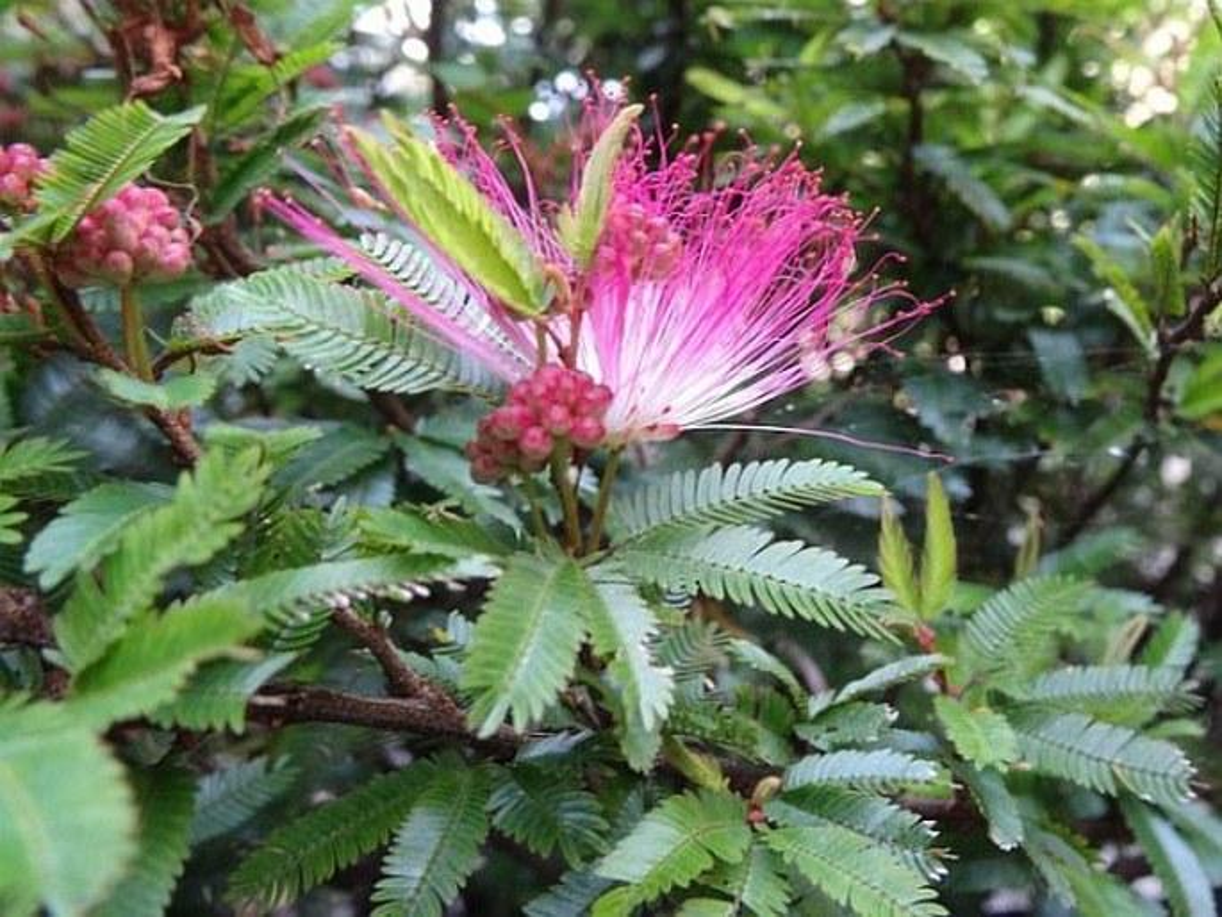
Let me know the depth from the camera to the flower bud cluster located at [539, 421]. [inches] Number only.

6.8

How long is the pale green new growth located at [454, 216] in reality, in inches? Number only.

0.9

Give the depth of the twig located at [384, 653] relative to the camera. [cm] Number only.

18.4

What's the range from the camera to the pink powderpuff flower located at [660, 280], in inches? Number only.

7.2

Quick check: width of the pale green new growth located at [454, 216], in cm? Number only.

0.6

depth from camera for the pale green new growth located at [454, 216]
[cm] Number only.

16.2

